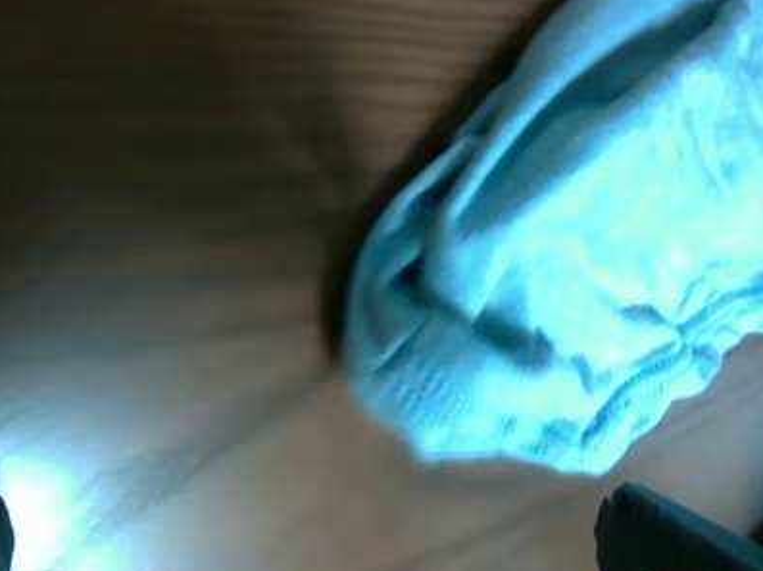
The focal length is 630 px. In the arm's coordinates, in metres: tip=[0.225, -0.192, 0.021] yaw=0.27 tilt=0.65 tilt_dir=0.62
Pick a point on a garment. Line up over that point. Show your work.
Garment: pixel (637, 218)
Going straight down, the gripper lands at: (201, 437)
Offset right in the image ≈ 0.124 m
Offset up in the image ≈ 0.036 m
Image right, in the arm's axes = (cos(yaw), sin(yaw)) = (cos(0.27), sin(0.27)) = (0.964, 0.267)
Image up, in the arm's axes = (-sin(yaw), cos(yaw)) = (-0.267, 0.964)
Move = offset right × image right + offset up × image up = 0.124 × (0.964, 0.267) + 0.036 × (-0.267, 0.964) = (0.110, 0.068) m
New position = tip + move = (0.225, -0.192) + (0.110, 0.068) = (0.335, -0.124) m
Distance to move = √(0.110² + 0.068²) = 0.129 m
Lined up before the move (within 0.02 m)? 0.129 ≥ 0.02, so no
